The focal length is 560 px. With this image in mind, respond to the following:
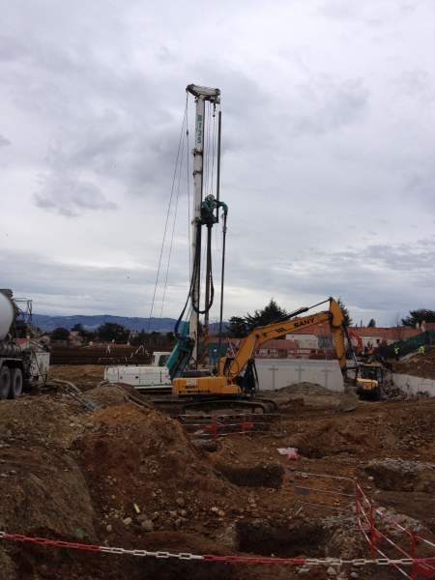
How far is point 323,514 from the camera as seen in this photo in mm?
10312

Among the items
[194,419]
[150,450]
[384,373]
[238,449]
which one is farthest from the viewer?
[384,373]

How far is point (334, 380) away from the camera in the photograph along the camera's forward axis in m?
31.4

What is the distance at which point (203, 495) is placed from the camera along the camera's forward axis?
1055cm

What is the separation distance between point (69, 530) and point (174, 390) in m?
13.3

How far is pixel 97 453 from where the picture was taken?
35.7 feet

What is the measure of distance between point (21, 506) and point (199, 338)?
15.9 metres

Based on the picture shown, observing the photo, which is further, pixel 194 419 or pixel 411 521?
pixel 194 419

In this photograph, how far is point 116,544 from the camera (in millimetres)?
8406

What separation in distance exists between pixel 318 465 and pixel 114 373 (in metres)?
9.74

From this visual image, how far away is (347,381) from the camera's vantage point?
2991 cm

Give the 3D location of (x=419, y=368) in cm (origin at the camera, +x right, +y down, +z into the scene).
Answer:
(1241, 485, 3456)

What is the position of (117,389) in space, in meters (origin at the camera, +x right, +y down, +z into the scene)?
(-3.30, 3.27, 18.50)

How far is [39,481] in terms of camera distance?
8.16 meters

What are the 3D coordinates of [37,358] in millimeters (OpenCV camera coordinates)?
(-6483, 2451, 20188)

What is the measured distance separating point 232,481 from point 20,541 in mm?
6921

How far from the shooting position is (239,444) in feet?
50.8

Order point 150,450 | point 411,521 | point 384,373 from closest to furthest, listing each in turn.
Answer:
point 411,521 → point 150,450 → point 384,373

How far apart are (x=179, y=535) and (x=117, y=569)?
1499 mm

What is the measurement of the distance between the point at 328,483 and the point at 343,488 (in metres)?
0.42

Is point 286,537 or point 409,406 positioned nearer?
point 286,537

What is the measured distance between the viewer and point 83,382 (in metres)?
30.1

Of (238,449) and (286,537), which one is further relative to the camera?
(238,449)
